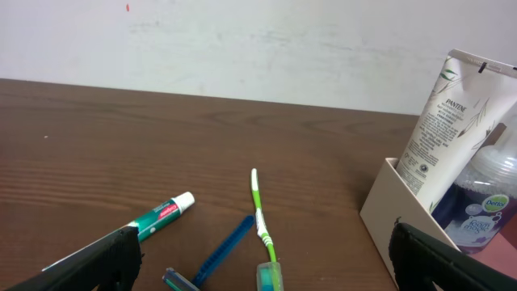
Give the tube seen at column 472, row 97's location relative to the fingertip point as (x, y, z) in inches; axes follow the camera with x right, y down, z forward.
(7.0, -2.9, 4.7)
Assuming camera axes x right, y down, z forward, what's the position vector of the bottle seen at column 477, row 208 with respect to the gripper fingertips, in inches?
(8.8, 1.2, 6.7)
